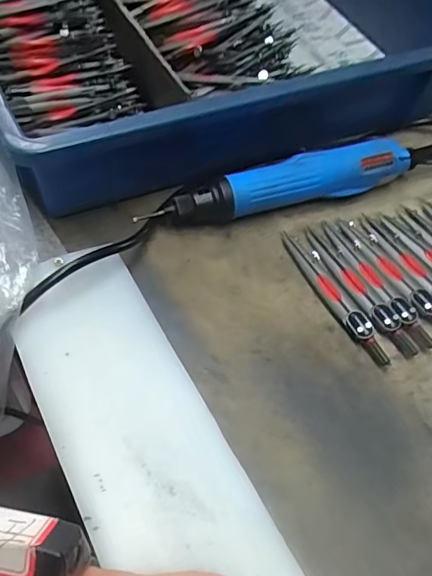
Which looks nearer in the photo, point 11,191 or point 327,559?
point 327,559

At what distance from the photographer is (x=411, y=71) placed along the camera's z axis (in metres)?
0.451

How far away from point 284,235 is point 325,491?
20.4cm

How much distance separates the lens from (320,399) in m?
0.319

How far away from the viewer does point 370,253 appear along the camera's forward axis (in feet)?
1.292

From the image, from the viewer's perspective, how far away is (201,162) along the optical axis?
1.394 ft

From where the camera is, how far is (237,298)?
365 millimetres

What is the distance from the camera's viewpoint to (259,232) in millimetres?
408

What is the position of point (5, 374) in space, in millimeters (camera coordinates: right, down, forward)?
(-141, 58, 314)

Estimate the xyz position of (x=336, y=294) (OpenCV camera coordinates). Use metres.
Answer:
(0.088, 0.006, 0.367)

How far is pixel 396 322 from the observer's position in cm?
34.8

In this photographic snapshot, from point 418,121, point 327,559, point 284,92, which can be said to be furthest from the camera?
point 418,121

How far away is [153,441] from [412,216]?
0.946 ft

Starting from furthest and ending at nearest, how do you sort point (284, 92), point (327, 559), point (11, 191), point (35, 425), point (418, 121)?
point (418, 121), point (35, 425), point (284, 92), point (11, 191), point (327, 559)

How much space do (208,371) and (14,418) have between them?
223 mm

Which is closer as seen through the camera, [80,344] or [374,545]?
[374,545]

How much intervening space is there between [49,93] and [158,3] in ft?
0.440

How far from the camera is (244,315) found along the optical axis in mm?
357

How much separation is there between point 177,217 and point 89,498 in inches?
8.82

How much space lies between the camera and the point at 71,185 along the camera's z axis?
14.53 inches

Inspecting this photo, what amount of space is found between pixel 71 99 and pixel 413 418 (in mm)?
387

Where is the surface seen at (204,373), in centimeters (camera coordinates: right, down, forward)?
(-0.8, 5.8, 32.4)

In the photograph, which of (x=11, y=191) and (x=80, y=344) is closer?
(x=80, y=344)
